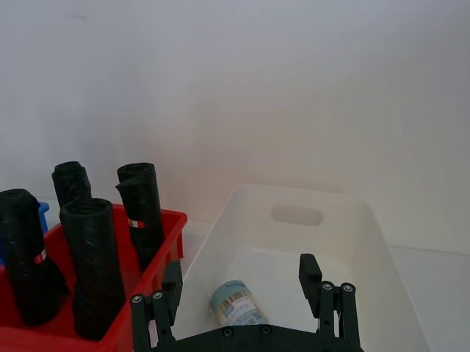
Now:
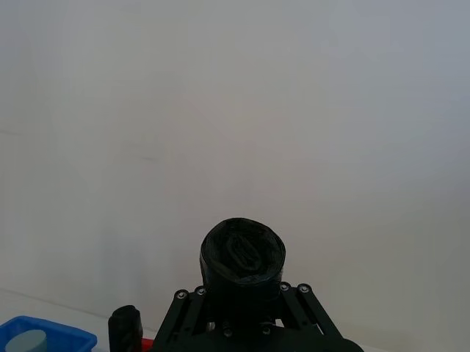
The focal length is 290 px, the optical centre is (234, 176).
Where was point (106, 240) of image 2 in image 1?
[46, 119]
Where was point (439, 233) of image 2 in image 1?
[371, 82]
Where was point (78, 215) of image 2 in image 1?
[9, 94]
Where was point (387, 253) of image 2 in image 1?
[324, 106]
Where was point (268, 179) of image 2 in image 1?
[210, 35]
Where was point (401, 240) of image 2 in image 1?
[337, 92]
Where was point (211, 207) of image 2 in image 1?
[153, 71]
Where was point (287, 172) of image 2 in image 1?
[229, 26]
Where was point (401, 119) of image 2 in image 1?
out of view
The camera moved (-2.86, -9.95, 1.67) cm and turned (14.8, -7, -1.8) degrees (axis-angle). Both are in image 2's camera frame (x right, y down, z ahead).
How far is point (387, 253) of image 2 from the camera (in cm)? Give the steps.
Match in image 1: (324, 106)
Lens distortion: small
With the camera's turn undone = (324, 106) rotated by (-14.8, 7, 1.8) degrees = (363, 184)
Parallax in y = 184 − 253 = -69 px
Pixels from centre = 184 − 176 = 8 px
Depth = (focal length × move down − pixels from centre × move ahead) / parallax = (290 × (-9.95) − 8 × 1.67) / (-69) = (-2885.5 − 13.36) / (-69) = -2898.86 / (-69) = 42.0 cm
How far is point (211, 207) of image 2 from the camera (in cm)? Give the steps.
Match in image 1: (153, 71)
Lens distortion: small
With the camera's turn undone = (153, 71) rotated by (-14.8, 7, 1.8) degrees = (196, 150)
Parallax in y = 150 − 207 = -57 px
Pixels from centre = 150 − 176 = -26 px
Depth = (focal length × move down − pixels from centre × move ahead) / parallax = (290 × (-9.95) − (-26) × 1.67) / (-57) = (-2885.5 − (-43.42)) / (-57) = -2842.08 / (-57) = 49.9 cm
